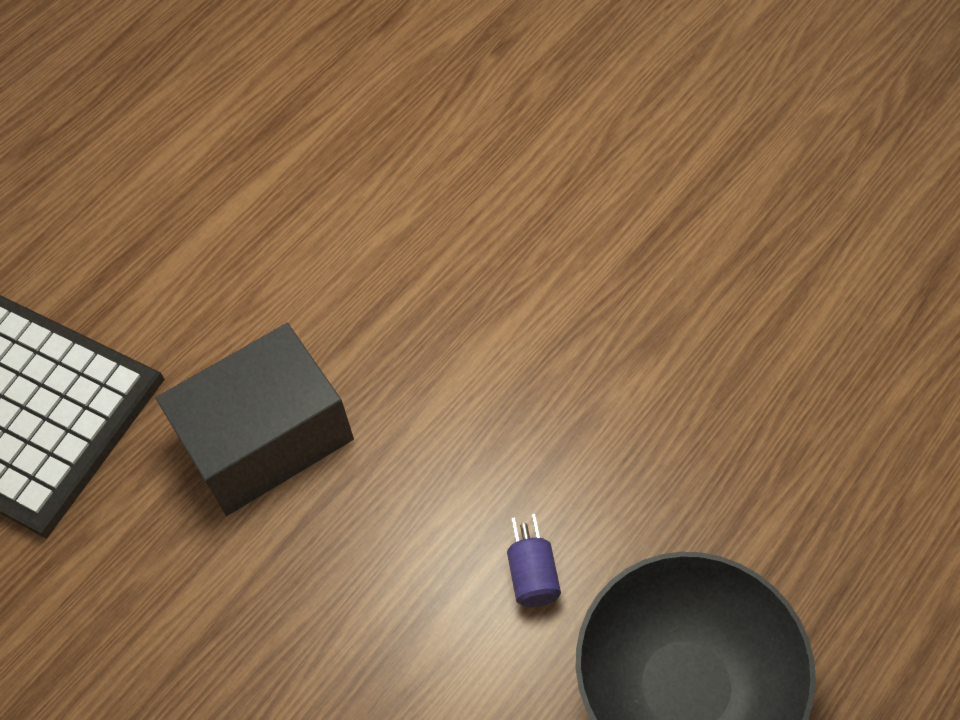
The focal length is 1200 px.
Input: What's the distance to pixel (800,674) from the camera position (centimeters)?
Output: It's 66.5 cm away.
Input: What distance is the plug at (533,568) from the camera at (centimeters)?
Output: 71.2 cm or so.
Input: What's the depth to the box at (257,418) (centimeters)?
Output: 73.7 cm from the camera.
Input: Please give distance of the box at (257,418) from the plug at (533,568). (in centimeters)
Output: Looks like 19.2 cm.
